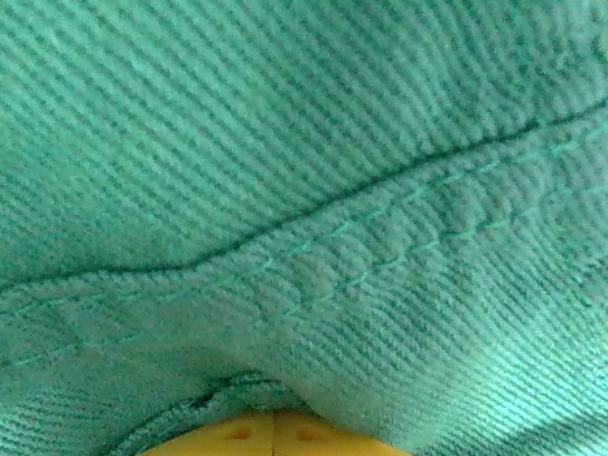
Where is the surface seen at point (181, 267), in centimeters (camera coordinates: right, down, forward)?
(-1.5, 0.5, 6.1)

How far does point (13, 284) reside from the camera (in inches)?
2.41

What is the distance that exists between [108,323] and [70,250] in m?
0.010

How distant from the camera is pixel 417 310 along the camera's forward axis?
6.6cm

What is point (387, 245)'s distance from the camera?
6.2 cm

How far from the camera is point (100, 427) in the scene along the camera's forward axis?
0.074 m

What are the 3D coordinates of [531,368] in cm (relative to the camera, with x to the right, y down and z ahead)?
(3.3, 2.1, 7.6)

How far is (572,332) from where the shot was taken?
74 mm

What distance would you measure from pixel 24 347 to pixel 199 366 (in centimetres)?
2.4

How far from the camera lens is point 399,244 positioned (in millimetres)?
62

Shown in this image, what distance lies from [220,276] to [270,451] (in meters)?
0.028

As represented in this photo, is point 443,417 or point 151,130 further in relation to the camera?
point 443,417

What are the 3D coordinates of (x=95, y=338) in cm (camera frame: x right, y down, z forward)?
(-2.7, 1.4, 6.3)

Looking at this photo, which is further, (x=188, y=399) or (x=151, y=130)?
(x=188, y=399)

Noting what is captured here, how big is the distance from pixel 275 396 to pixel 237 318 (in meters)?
0.021

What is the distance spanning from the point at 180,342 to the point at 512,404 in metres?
0.051

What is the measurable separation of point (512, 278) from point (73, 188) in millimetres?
55

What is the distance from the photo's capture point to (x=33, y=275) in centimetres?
6.1

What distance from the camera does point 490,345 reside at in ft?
0.236

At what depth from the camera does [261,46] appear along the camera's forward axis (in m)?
0.052
